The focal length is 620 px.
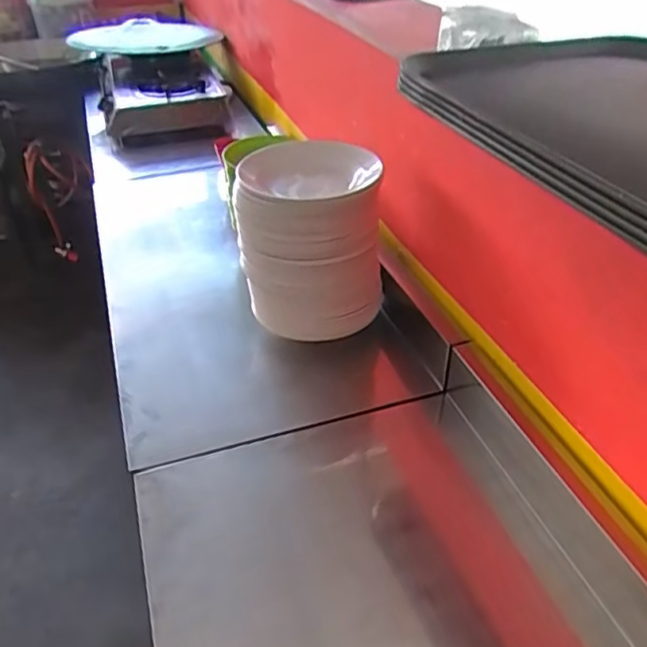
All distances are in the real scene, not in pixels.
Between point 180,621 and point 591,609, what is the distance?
18.45 inches

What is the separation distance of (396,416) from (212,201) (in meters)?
1.246

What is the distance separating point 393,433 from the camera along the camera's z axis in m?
0.946

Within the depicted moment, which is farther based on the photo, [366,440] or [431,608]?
[366,440]

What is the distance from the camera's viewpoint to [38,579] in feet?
5.832

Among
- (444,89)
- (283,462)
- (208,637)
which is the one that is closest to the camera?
(208,637)

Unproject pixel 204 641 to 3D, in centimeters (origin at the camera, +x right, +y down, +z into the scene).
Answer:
(-13.1, 35.1, 68.7)

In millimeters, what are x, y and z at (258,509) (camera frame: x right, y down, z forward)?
(-85, 244, 816)

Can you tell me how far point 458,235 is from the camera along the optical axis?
0.976 m

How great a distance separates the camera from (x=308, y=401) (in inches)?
42.19

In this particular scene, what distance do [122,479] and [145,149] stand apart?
1.044 meters

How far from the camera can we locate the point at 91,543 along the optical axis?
5.907 feet

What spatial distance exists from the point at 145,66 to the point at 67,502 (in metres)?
1.368

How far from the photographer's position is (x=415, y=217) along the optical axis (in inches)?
39.81

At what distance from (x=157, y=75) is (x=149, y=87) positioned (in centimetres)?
4.4

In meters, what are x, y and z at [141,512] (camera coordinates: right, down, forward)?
(-0.230, 0.238, 0.788)

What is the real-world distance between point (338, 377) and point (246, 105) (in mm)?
1564

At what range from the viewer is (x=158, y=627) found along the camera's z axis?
684 millimetres

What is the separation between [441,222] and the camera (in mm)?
997

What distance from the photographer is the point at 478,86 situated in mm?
809

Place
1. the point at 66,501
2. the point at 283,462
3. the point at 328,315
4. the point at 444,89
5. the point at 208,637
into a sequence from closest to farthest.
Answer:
the point at 208,637 < the point at 444,89 < the point at 283,462 < the point at 328,315 < the point at 66,501

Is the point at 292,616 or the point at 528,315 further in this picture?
the point at 528,315

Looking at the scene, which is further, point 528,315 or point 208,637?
point 528,315
